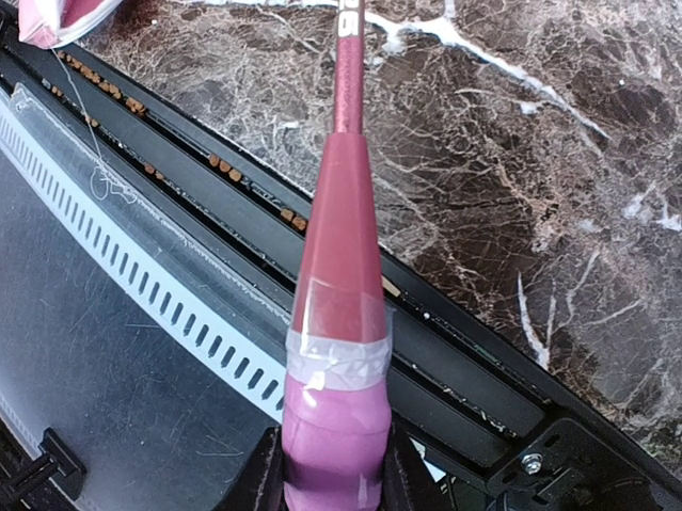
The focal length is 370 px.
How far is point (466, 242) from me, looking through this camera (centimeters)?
Its depth is about 17.3 cm.
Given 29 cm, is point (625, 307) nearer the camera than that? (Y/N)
Y
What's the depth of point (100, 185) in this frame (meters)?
0.214 m.
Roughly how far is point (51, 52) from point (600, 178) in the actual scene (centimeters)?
Estimated: 41.1 cm.
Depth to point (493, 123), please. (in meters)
Around 0.159 m.
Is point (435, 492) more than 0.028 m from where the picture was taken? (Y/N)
Y
